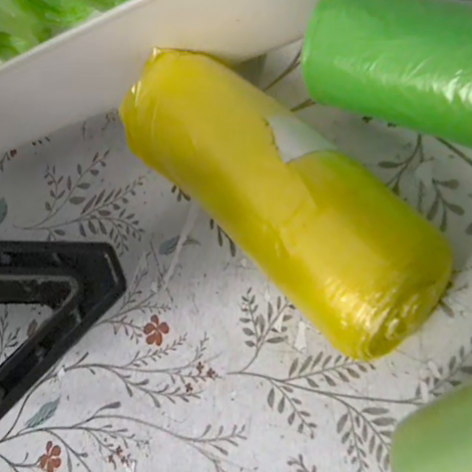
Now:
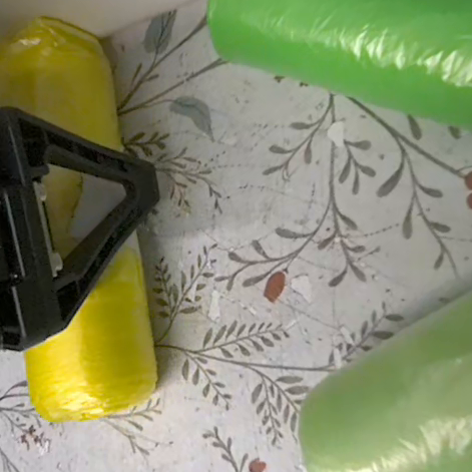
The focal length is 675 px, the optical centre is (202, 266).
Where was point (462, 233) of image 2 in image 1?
out of view
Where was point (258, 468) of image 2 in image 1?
out of view
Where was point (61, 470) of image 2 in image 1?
out of view
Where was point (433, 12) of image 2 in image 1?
out of view
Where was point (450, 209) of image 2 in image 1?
out of view
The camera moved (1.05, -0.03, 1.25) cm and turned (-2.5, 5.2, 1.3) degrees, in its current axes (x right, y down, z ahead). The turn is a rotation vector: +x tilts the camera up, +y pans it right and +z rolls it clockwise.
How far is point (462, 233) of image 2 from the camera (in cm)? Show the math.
Match in image 1: out of view, so can't triangulate
Depth: about 21.4 cm
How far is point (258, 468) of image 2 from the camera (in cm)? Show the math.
Match in image 1: out of view, so can't triangulate
Depth: about 24.1 cm
